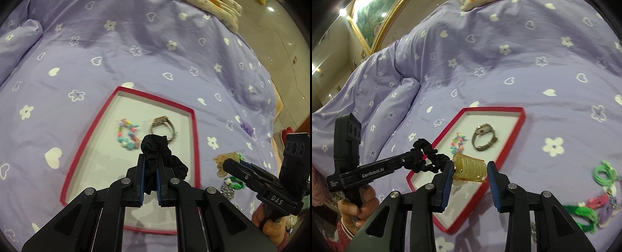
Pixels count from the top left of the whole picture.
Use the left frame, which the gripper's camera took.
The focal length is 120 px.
Which is closer: the purple bed cover at (135, 63), the point at (68, 160)?
=> the point at (68, 160)
Which is closer: the point at (106, 139), the metal watch at (163, 126)?
=> the point at (106, 139)
Which is closer: the point at (184, 86), the flat red-edged tray at (194, 123)?
=> the flat red-edged tray at (194, 123)
Which is closer: the point at (167, 65), the point at (143, 151)?
=> the point at (143, 151)
Which is closer: the point at (188, 56), the point at (58, 140)?
=> the point at (58, 140)
Tell me how far it is between the flat red-edged tray at (194, 123) and the metal watch at (163, 126). I need it in inches.
=> 3.0 inches
need distance the point at (188, 56) to the point at (68, 160)
I need it in inches.
=> 20.3 inches
